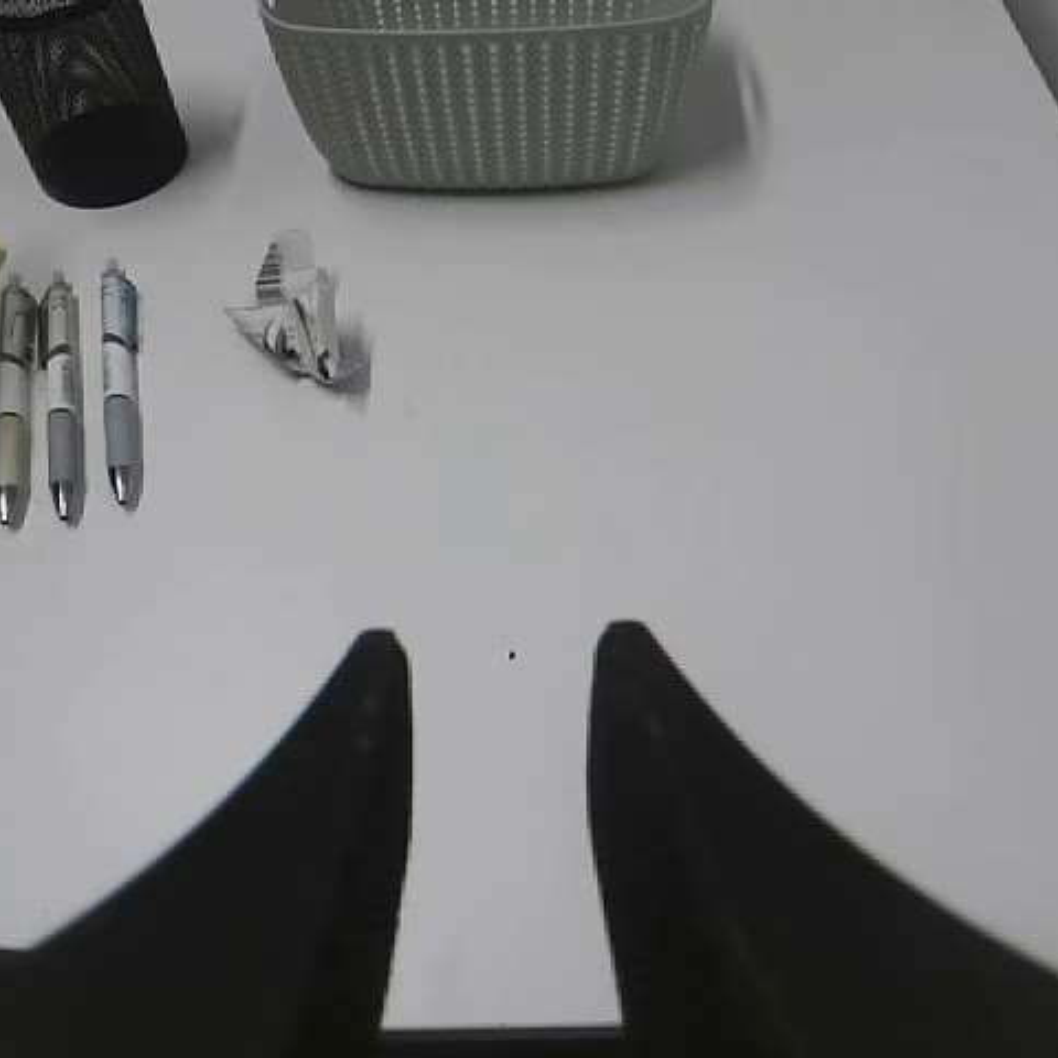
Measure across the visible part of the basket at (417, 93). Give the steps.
Actual size ≈ 17.2 cm
Edge pixels: (292, 94), (679, 94)
Size in the image = 679 - 292 = 387 px
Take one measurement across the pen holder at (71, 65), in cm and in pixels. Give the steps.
Actual size ≈ 7.4 cm
Edge pixels: (10, 117), (155, 47)
Size in the image = sqrt((155 - 10)^2 + (117 - 47)^2) = 161 px
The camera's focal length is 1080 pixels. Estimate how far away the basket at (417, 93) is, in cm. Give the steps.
Distance from the camera = focal length * actual size / size in the image = 1080 * 17.2 / 387 = 48.0 cm
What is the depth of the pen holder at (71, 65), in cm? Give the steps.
Distance from the camera = focal length * actual size / size in the image = 1080 * 7.4 / 161 = 49.6 cm
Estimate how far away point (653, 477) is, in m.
0.411
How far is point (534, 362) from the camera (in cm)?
45.2
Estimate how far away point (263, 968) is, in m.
0.061
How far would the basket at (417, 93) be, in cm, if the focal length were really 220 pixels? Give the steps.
Distance from the camera = focal length * actual size / size in the image = 220 * 17.2 / 387 = 9.8 cm
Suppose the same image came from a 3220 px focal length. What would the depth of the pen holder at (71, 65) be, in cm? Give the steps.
Distance from the camera = focal length * actual size / size in the image = 3220 * 7.4 / 161 = 148.0 cm
